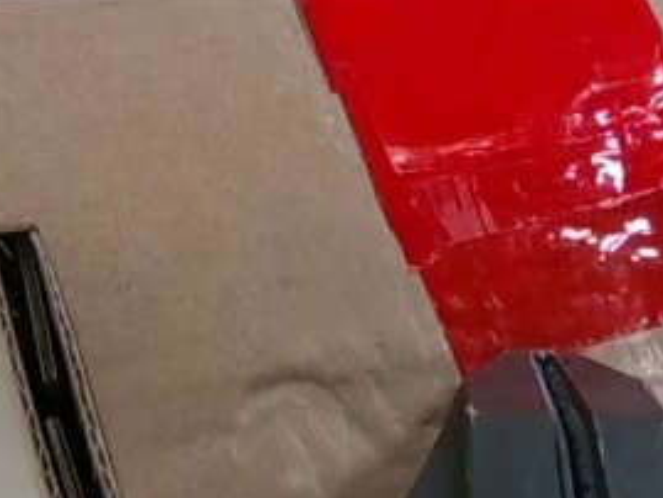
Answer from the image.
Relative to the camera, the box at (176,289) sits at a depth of 3.9 inches.
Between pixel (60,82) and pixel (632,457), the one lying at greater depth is pixel (60,82).
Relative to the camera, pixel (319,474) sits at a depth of 3.6 inches.
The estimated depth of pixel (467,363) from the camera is 4.0 inches.
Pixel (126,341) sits 3.8 inches from the camera.
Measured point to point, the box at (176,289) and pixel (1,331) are 0.7 inches apart.
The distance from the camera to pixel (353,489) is 3.6 inches.
